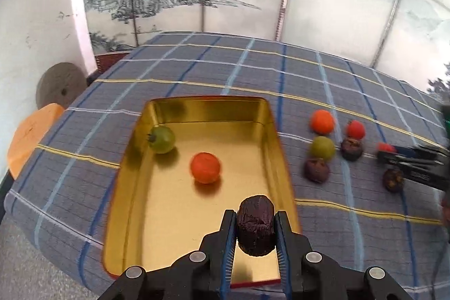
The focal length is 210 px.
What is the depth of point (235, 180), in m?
0.26
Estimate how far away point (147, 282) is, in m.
0.06
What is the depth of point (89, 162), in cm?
24.3
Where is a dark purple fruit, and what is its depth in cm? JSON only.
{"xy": [256, 225], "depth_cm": 10.1}
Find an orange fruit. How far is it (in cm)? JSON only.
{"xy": [204, 167], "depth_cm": 23.0}
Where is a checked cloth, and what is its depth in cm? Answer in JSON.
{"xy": [322, 84], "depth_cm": 44.3}
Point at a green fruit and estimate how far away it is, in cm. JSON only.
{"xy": [162, 139], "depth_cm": 24.9}
